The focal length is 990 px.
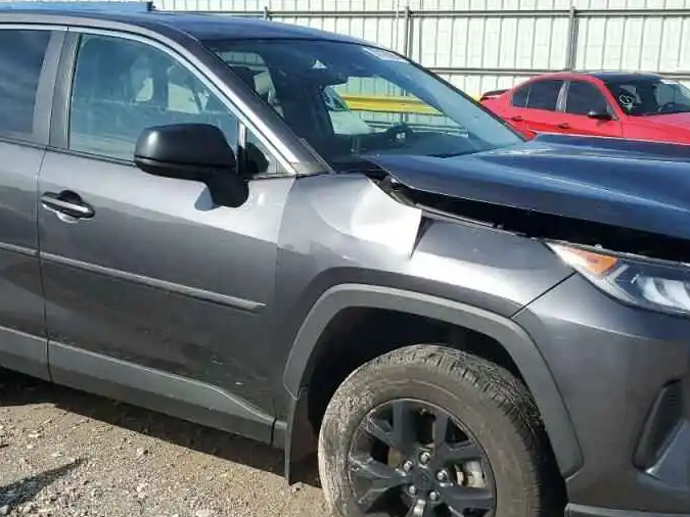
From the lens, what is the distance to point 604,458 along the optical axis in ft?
9.18

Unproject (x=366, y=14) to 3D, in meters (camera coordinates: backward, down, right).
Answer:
(-20.55, -5.01, 0.44)

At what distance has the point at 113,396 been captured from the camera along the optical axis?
3959mm

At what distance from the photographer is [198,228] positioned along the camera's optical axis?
351cm

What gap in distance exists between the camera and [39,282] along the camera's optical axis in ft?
13.1

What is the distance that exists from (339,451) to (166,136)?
1190mm

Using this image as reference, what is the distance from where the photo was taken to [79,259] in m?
3.83

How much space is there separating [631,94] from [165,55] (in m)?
9.93

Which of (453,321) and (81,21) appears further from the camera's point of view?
(81,21)

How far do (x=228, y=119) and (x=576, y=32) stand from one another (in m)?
16.3

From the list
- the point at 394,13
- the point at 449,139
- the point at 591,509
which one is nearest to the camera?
the point at 591,509

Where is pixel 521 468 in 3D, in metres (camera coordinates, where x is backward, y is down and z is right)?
(-2.90, 0.62, 0.52)

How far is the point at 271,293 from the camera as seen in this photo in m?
3.37

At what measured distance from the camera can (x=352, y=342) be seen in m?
3.41

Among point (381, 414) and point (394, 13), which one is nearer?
point (381, 414)

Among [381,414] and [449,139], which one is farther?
[449,139]

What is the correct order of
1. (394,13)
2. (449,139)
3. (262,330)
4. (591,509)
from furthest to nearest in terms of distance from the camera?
1. (394,13)
2. (449,139)
3. (262,330)
4. (591,509)

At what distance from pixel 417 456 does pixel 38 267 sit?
179 cm

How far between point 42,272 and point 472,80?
1680 cm

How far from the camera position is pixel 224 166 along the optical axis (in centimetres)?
339

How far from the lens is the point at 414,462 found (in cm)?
312

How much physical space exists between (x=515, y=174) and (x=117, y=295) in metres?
1.57

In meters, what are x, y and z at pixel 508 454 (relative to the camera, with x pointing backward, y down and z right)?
(-2.91, 0.58, 0.49)
